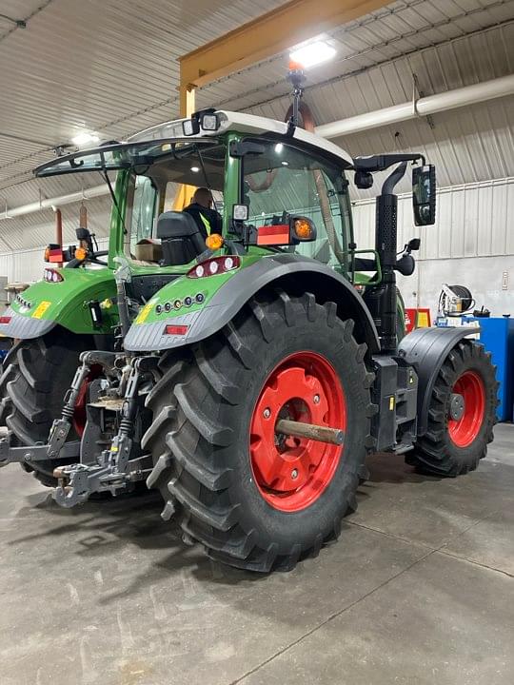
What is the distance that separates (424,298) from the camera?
9547mm

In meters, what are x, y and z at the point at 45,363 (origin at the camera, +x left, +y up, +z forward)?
(1.29, -0.13, 3.29)

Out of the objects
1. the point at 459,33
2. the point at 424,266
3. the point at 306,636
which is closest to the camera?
the point at 306,636

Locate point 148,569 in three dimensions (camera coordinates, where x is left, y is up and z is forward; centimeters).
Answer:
(55, -114, 271)

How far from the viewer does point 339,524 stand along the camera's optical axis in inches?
115

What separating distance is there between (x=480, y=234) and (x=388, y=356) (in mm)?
5938

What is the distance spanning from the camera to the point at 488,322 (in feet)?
23.7

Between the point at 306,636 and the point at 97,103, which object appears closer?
the point at 306,636

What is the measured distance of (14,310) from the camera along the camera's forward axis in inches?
134

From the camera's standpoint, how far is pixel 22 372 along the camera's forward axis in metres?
3.26

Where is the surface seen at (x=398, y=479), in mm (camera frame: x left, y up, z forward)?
(-1117, -1079, 4277)

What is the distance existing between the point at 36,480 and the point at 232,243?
270 centimetres

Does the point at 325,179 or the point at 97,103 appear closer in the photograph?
the point at 325,179

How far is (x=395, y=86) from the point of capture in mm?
8102

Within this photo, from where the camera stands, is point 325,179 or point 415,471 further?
point 415,471

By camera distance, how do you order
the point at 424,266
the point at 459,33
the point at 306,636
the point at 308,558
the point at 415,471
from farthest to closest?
1. the point at 424,266
2. the point at 459,33
3. the point at 415,471
4. the point at 308,558
5. the point at 306,636

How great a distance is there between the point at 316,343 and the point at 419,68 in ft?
21.6

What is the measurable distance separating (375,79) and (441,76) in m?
1.00

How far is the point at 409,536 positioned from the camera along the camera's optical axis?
3150 millimetres

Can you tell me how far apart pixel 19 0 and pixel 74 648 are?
24.6ft

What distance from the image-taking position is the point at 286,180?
128 inches

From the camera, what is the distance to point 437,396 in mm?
4004

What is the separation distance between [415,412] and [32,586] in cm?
261
